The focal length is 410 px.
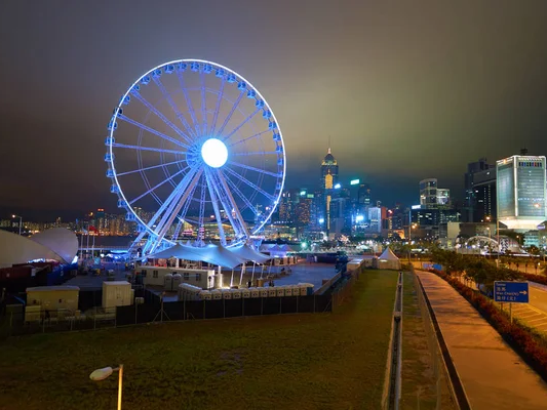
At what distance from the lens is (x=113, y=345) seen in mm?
15802

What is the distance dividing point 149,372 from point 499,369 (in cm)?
1166

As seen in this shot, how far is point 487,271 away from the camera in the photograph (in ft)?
95.8

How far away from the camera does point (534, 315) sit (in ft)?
79.5

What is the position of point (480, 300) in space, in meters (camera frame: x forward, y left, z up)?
(25.51, -13.18, -6.11)

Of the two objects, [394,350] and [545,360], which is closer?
[545,360]

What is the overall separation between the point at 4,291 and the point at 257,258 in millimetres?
19183

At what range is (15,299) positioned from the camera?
71.5 feet

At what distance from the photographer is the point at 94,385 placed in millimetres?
11675

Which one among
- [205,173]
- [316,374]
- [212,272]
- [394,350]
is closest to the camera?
[316,374]

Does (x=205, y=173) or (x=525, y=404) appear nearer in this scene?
(x=525, y=404)

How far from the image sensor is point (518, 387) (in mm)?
12015

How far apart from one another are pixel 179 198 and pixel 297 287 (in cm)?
2118

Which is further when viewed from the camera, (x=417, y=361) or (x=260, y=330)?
(x=260, y=330)

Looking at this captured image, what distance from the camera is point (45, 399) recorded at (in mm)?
10771

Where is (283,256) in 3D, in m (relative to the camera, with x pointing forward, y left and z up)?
(59.67, -1.52, -7.61)

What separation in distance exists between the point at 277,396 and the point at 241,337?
655 centimetres

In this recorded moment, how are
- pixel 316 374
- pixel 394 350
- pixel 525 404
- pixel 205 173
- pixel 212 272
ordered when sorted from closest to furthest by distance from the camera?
pixel 525 404 < pixel 316 374 < pixel 394 350 < pixel 212 272 < pixel 205 173

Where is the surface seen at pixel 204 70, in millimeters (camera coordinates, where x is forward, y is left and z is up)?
(41568, 6966, 13693)

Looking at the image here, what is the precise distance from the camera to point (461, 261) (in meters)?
38.7

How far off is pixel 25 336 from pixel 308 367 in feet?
38.8

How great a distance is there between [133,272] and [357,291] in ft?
64.2

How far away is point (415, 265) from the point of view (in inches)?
2882
